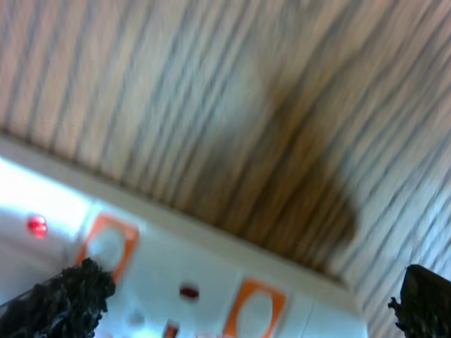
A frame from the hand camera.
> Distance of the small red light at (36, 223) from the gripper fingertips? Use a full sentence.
The gap from the gripper tips to the small red light at (36, 223) is around 7.3 centimetres.
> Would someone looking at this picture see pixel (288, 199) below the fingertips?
No.
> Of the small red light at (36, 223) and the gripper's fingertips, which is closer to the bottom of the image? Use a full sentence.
The gripper's fingertips are nearer the bottom of the image than the small red light at (36, 223).
